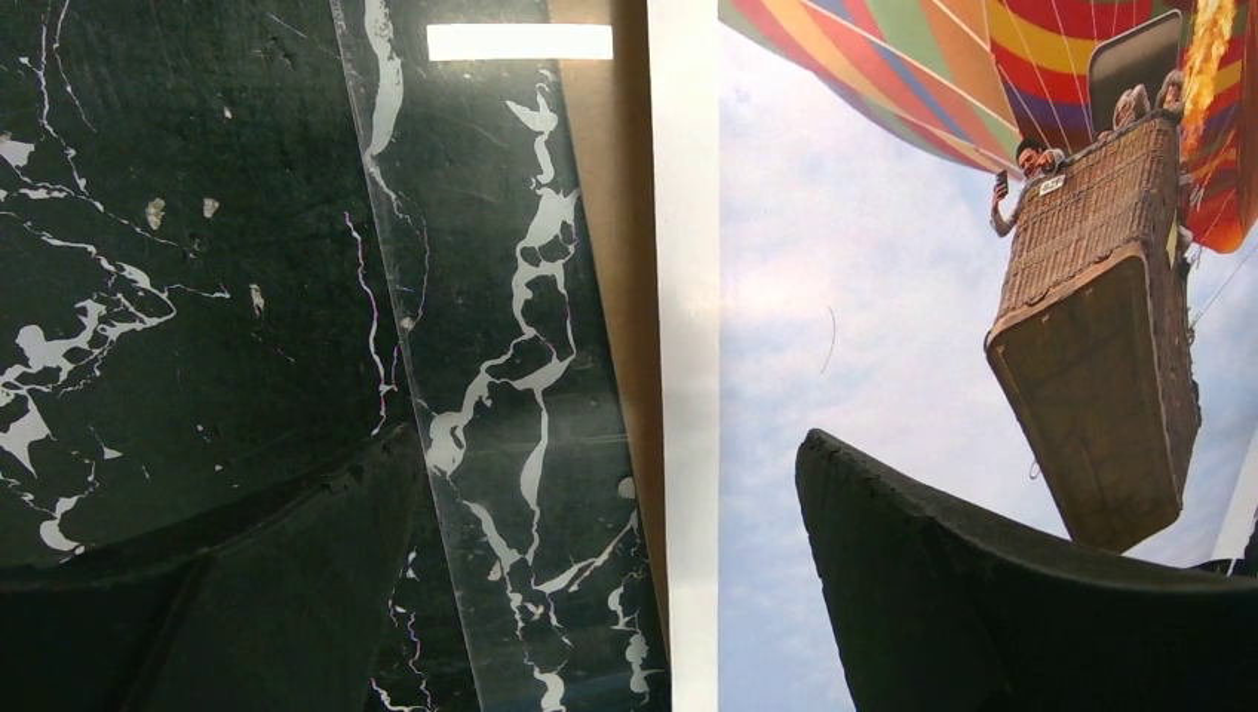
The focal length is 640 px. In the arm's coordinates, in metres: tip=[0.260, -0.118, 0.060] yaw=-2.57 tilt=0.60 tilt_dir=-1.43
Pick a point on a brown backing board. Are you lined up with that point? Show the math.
Brown backing board: at (623, 297)
Going straight down, the gripper lands at: (566, 372)
Gap right in the picture ≈ 0.017 m
Gap up in the picture ≈ 0.022 m
Picture right, in the arm's axes = (cos(yaw), sin(yaw)) = (cos(-2.57), sin(-2.57)) = (-0.841, -0.541)
Picture up, in the arm's axes = (-sin(yaw), cos(yaw)) = (0.541, -0.841)
Move = gap right × picture right + gap up × picture up = 0.017 × (-0.841, -0.541) + 0.022 × (0.541, -0.841) = (-0.002, -0.028) m
Goal = tip + move = (0.260, -0.118) + (-0.002, -0.028) = (0.258, -0.146) m
Length of the move = √((-0.002)² + (-0.028)²) = 0.028 m
Lined up (within 0.02 m)? 0.028 ≥ 0.02, so no
